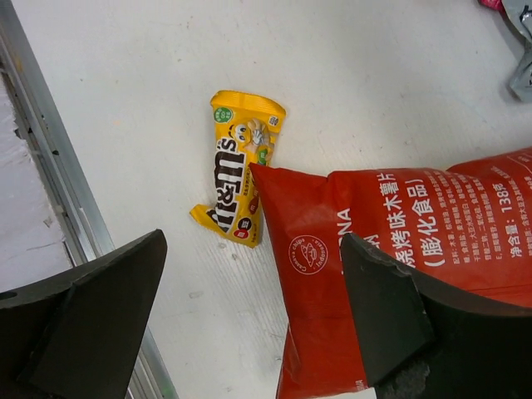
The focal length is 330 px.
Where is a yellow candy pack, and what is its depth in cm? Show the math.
Location: (237, 166)
Edges: (222, 236), (251, 94)
Apparent size = sqrt((251 - 222)**2 + (236 - 94)**2) = 145 px
Physical size ~ 12.4 cm
Distance = focal length * physical size / apparent size = 330 * 12.4 / 145 = 28.2 cm
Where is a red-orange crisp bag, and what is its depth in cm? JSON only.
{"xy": [416, 249], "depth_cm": 19.0}
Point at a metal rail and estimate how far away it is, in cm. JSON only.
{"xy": [50, 166], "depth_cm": 32.5}
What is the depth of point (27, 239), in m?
0.324
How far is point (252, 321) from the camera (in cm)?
29.5
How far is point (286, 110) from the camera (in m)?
0.290
